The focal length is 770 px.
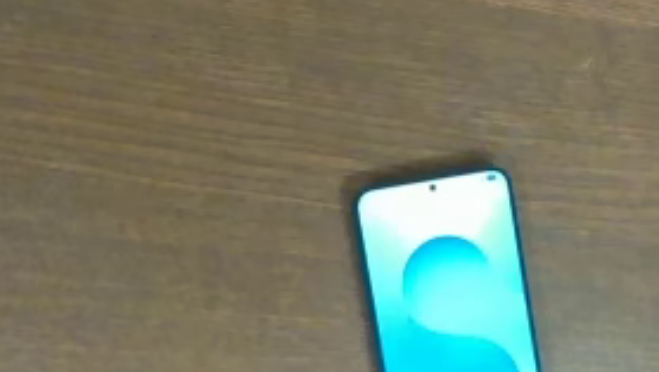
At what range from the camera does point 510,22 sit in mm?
375

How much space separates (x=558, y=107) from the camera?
0.376m

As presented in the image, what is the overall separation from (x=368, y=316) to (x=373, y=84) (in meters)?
0.109

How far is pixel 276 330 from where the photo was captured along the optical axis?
1.164ft

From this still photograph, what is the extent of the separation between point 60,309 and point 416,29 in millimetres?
207

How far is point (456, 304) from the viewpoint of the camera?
35.5cm

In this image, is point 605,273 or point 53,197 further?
point 605,273

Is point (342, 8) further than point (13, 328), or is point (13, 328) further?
point (342, 8)

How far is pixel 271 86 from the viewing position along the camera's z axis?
14.20 inches

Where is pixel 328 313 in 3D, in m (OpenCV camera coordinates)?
(0.000, 0.060, 0.358)

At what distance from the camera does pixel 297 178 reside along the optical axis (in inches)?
14.16

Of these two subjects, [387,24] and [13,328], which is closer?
[13,328]

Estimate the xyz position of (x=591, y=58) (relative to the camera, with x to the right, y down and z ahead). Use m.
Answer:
(0.131, -0.064, 0.380)

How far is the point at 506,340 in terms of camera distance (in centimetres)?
35.7

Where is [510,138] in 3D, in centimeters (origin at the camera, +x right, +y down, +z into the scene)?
(8.9, -2.3, 37.2)

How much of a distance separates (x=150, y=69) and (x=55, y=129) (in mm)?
49

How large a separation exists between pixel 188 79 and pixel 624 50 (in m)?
0.214

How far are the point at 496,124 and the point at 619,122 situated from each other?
6.5 cm

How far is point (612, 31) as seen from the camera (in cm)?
38.2

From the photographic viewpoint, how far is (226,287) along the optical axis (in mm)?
354
